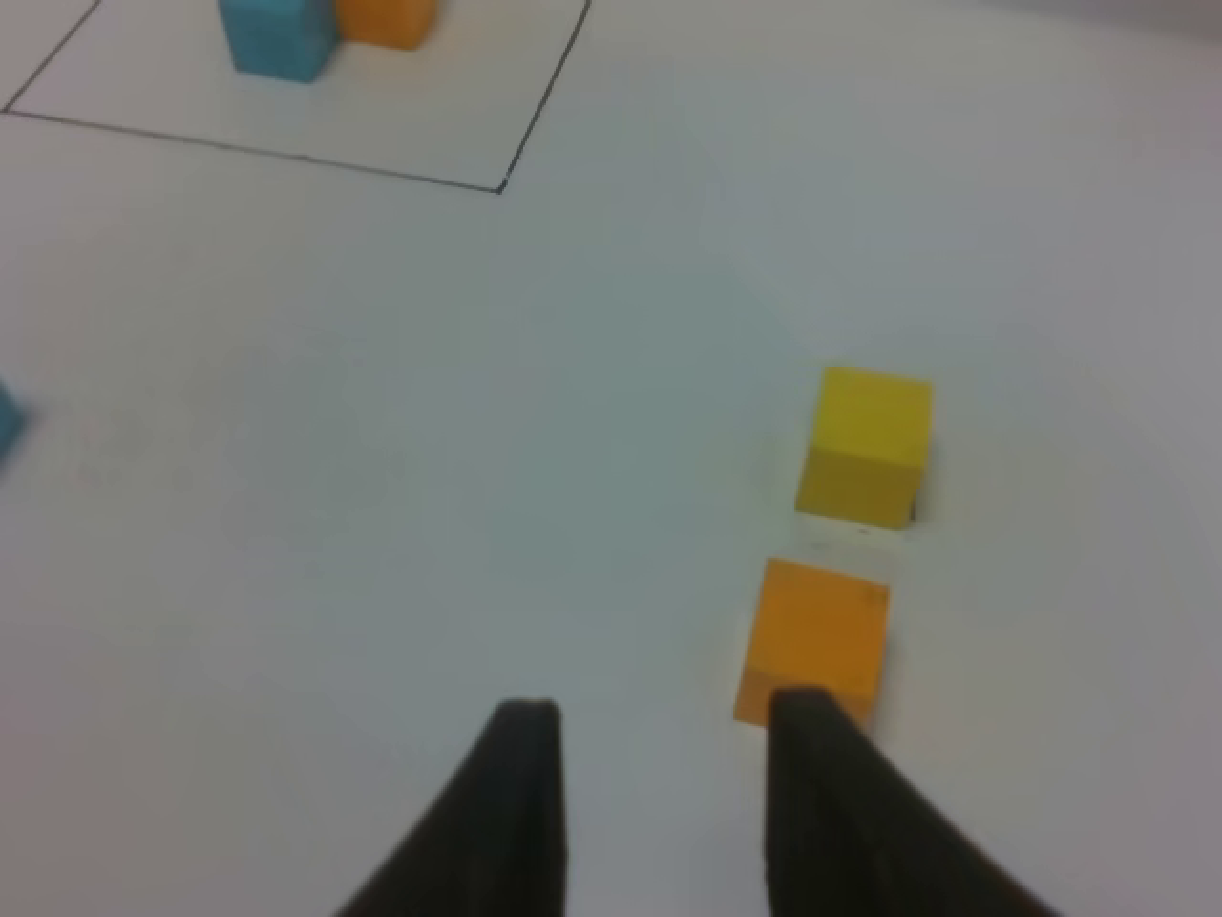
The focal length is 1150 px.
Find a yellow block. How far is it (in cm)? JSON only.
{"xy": [867, 457], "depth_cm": 40.2}
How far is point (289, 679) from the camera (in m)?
0.39
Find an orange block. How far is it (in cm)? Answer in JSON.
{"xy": [821, 619], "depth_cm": 36.3}
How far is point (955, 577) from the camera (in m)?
0.42
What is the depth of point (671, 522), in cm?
43.1
